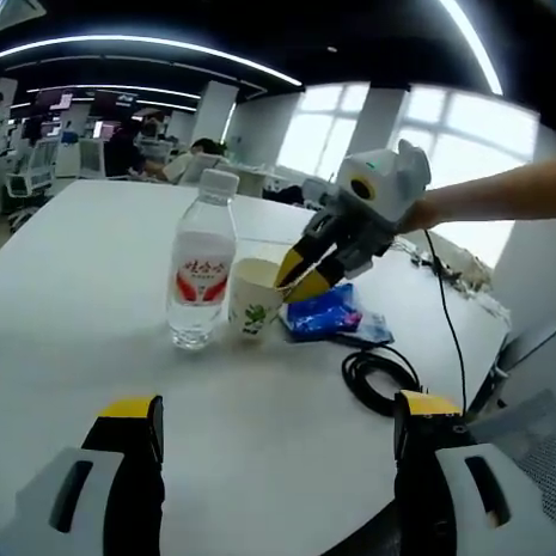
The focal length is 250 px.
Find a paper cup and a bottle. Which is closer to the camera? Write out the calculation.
Paper cup: pixel (255, 299), depth: about 26.1 cm
Bottle: pixel (205, 243), depth: about 19.9 cm
Compare the depths: 19.9 < 26.1
Answer: bottle
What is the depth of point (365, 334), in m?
0.37
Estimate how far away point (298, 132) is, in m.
3.90
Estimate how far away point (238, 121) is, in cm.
553.9
